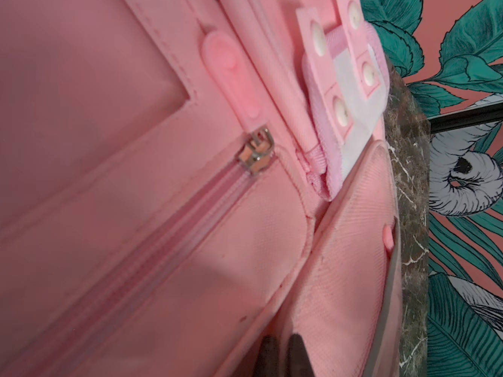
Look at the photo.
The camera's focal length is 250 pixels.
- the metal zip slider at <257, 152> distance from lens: 4 inches
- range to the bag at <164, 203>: 3 inches
